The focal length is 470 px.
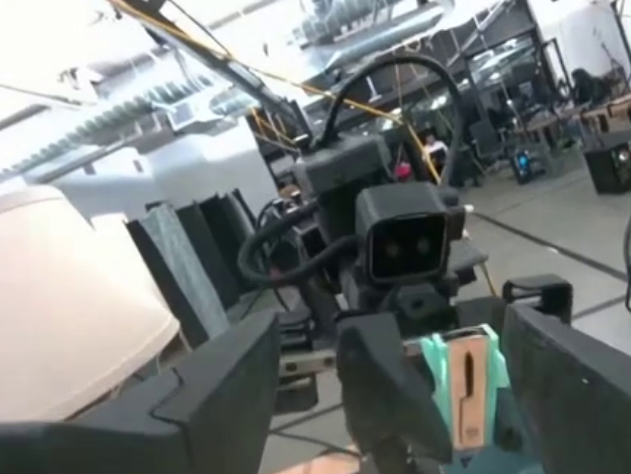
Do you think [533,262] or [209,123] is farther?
[209,123]

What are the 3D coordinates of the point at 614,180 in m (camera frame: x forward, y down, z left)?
(4.319, -0.540, -2.868)

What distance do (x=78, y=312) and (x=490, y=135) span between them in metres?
6.048

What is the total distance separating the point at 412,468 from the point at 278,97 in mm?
4500

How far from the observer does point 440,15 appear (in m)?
5.309

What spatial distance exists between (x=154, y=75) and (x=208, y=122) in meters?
1.303

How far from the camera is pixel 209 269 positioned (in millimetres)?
6008

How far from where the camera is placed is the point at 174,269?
540.6cm

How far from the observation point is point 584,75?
5048 mm

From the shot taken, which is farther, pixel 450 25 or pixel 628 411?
pixel 450 25

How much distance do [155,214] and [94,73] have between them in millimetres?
1564

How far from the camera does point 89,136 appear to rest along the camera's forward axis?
16.523ft

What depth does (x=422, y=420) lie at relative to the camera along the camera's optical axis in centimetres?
19.3

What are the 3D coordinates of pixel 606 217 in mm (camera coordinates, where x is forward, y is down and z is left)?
(3855, -169, -2496)

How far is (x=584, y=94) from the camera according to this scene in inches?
200.13

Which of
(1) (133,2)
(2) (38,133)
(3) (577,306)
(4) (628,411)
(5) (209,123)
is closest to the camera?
(4) (628,411)

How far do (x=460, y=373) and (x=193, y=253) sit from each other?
5.725m

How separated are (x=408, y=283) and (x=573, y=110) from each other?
19.146 feet

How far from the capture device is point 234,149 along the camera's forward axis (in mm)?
5889

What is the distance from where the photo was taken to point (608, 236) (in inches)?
137.20

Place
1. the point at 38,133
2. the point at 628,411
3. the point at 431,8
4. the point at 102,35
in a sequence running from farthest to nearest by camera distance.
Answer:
1. the point at 431,8
2. the point at 38,133
3. the point at 102,35
4. the point at 628,411

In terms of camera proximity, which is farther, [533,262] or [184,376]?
[533,262]

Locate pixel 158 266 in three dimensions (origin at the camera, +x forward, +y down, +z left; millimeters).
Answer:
(5375, 335, 1725)
